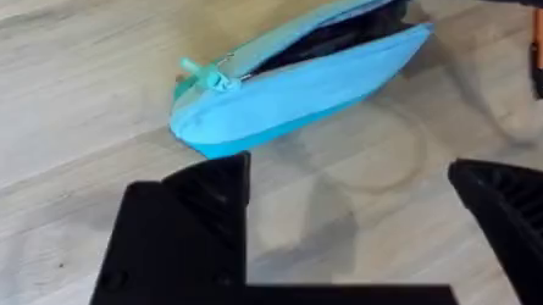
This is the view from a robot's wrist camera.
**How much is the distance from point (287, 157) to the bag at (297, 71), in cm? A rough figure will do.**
Approximately 11 cm

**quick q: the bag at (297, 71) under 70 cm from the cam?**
Yes

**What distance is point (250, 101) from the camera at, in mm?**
Approximately 331 mm

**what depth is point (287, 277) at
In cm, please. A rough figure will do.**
Approximately 39 cm

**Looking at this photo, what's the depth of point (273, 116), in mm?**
Approximately 360 mm

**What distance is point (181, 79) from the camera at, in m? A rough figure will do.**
Approximately 0.39 m

